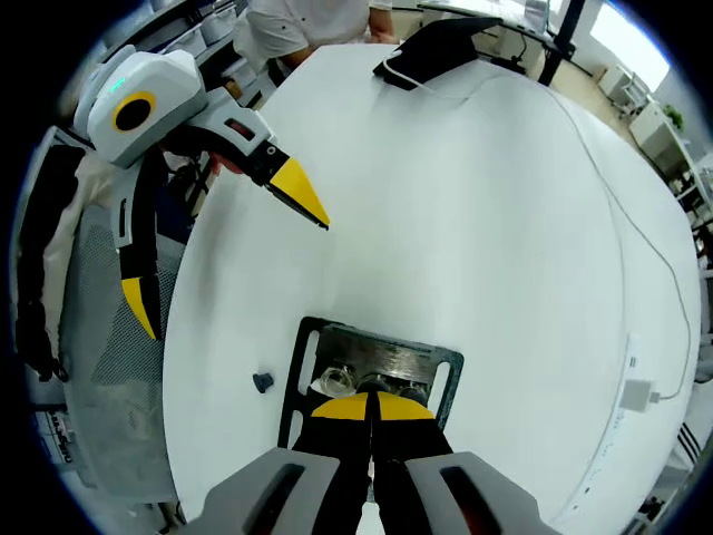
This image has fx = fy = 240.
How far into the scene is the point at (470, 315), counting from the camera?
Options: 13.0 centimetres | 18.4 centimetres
18.4 centimetres
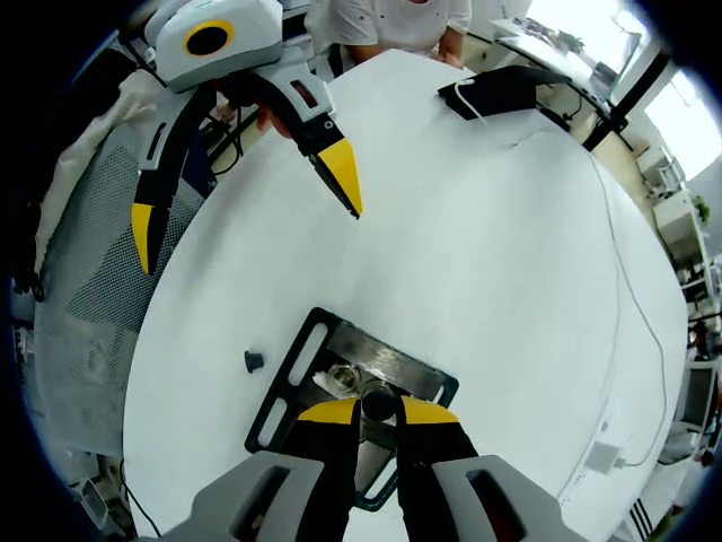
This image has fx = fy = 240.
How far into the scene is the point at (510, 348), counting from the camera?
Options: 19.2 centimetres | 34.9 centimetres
19.2 centimetres
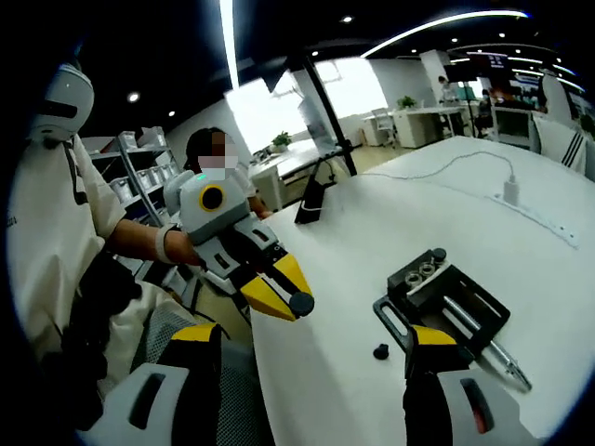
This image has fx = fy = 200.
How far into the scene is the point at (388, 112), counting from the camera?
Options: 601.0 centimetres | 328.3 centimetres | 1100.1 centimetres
328.3 centimetres
